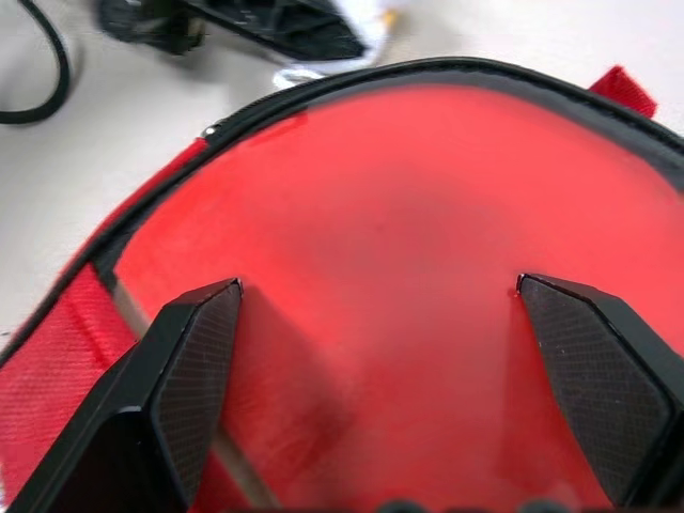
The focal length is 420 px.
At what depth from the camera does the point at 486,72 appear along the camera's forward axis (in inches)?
5.37

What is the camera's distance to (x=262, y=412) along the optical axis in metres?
0.09

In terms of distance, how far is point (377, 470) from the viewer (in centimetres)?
8.6

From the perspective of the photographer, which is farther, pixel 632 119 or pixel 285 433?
pixel 632 119

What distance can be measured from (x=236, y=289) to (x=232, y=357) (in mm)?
16

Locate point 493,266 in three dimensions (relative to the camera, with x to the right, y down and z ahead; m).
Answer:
(0.040, 0.003, 0.106)

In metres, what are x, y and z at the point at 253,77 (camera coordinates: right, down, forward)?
(-0.033, -0.072, 0.170)

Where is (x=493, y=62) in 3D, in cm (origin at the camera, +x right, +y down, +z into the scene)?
(5.1, -6.3, 13.6)

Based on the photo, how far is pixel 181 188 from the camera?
0.12m

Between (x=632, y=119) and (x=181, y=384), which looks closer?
(x=181, y=384)

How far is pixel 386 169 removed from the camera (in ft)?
0.39

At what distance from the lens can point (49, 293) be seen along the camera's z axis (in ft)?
0.35

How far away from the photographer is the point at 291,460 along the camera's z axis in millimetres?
88

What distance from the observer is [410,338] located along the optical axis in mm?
98

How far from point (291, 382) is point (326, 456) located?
1.7 centimetres

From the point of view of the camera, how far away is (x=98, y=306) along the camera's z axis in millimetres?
99

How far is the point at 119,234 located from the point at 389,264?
7.2 cm

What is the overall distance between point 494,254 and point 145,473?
0.292 feet

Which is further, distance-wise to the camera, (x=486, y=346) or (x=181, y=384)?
(x=486, y=346)

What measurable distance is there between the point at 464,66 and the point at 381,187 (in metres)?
0.06

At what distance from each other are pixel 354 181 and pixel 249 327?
49mm
